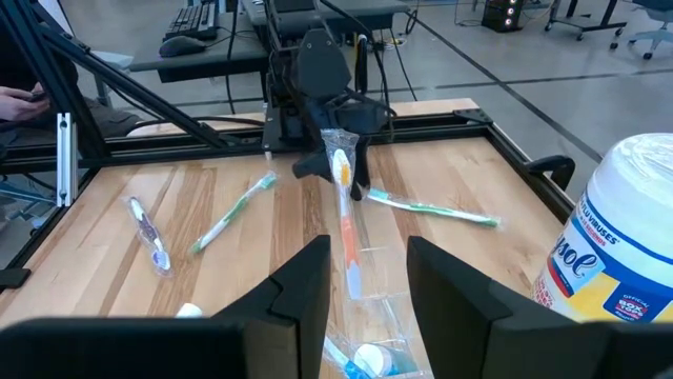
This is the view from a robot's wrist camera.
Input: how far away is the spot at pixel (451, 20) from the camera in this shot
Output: Roughly 510cm.
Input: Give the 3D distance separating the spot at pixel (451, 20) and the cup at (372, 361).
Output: Straight line: 580cm.
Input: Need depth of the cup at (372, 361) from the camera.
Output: I'd say 25cm.
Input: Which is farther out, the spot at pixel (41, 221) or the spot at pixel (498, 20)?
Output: That would be the spot at pixel (498, 20).
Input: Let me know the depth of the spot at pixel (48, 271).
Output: Roughly 43cm.
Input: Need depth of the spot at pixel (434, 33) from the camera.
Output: Estimated at 461cm.
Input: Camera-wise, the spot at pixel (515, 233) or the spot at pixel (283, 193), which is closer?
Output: The spot at pixel (515, 233).
